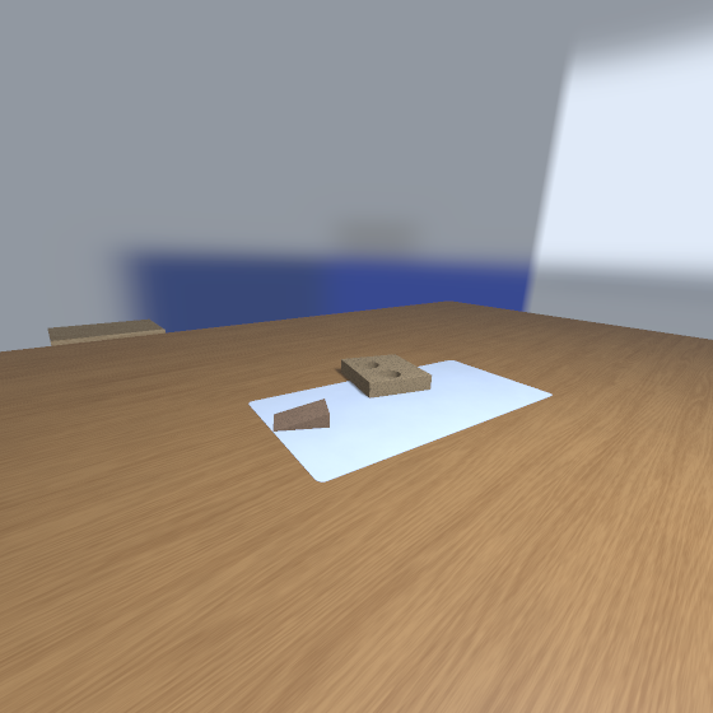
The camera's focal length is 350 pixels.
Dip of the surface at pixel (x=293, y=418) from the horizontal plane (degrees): 15 degrees
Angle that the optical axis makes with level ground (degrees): 17 degrees
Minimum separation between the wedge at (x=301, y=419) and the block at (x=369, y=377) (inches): 3.1 inches
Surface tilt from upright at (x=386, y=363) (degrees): 90 degrees
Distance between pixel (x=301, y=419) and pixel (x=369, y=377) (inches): 5.7 inches
